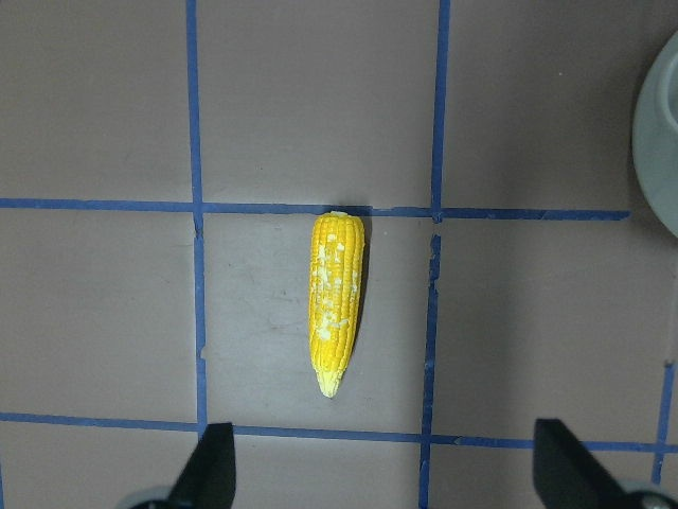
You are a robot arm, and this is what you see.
Query: Find the depth of the spot at pixel 23,413.
1: 0.206 m
2: 0.336 m
3: 0.892 m
4: 0.548 m
Result: 4
Query: What's the length of the vector from the spot at pixel 560,351 to the spot at pixel 23,413?
1: 0.179 m
2: 0.325 m
3: 0.587 m
Result: 3
Query: Depth of the spot at pixel 4,355 from the viewer?
1: 0.979 m
2: 0.537 m
3: 0.162 m
4: 0.295 m
Result: 2
Query: What is the distance between the camera and the spot at pixel 70,158?
1: 0.498 m
2: 0.785 m
Result: 1
